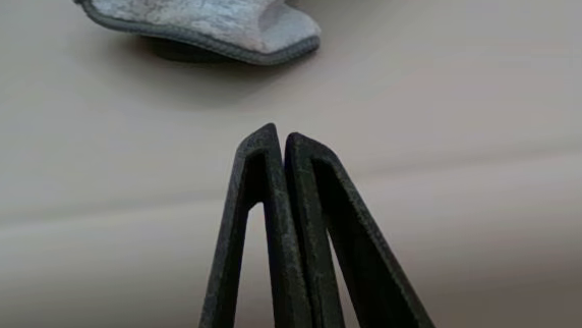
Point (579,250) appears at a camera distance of 226mm.
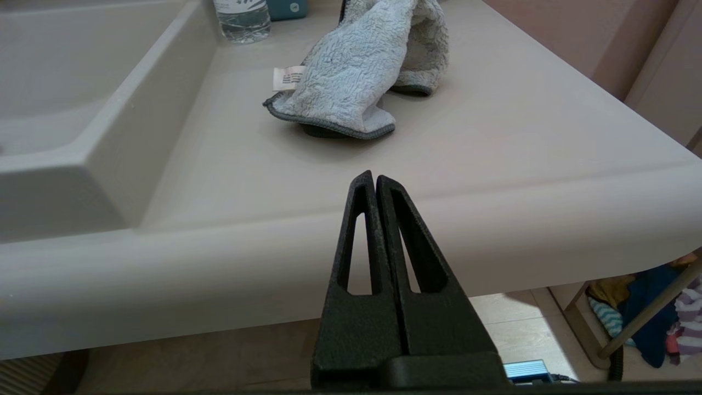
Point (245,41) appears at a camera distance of 441mm.
